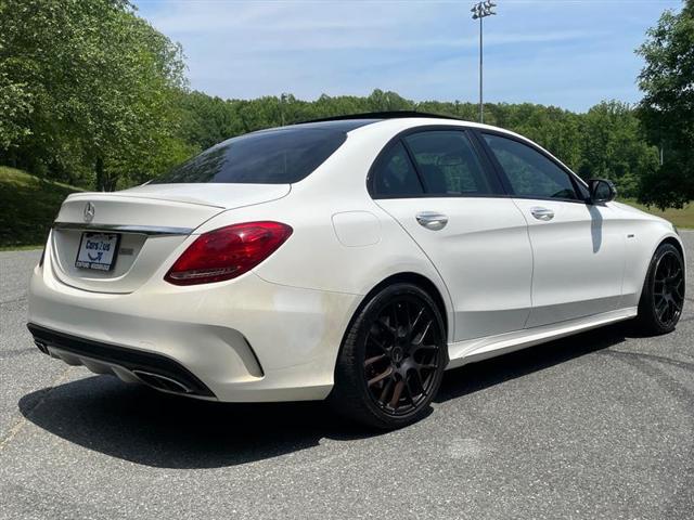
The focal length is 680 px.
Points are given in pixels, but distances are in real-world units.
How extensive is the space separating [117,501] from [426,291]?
70.6 inches

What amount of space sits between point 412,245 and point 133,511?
177 centimetres

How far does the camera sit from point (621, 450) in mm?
3143

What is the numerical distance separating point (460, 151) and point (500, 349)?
1205 millimetres

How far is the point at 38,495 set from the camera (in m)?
2.70

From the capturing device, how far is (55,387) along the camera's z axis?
4.23 m

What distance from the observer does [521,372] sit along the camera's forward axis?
14.9 feet

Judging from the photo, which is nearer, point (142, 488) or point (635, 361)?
point (142, 488)

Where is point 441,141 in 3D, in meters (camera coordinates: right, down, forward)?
(0.56, -0.70, 4.04)

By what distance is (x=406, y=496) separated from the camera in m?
2.67

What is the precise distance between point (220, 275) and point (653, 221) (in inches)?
152

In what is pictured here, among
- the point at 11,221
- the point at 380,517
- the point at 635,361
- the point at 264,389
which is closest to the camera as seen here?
the point at 380,517

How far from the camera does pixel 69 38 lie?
1905cm

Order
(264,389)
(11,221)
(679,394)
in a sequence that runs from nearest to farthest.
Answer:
1. (264,389)
2. (679,394)
3. (11,221)

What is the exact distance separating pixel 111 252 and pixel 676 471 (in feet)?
8.75

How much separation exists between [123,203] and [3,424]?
1.38 metres

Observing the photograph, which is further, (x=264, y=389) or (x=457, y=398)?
(x=457, y=398)

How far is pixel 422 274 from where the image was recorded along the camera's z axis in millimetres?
3508

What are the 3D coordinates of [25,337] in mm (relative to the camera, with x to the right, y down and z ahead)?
(-2624, 633, 5590)

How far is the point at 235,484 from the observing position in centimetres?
281

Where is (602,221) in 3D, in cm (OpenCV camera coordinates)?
(180, -27, 483)

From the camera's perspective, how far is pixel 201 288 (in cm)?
286

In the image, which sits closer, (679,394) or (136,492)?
(136,492)
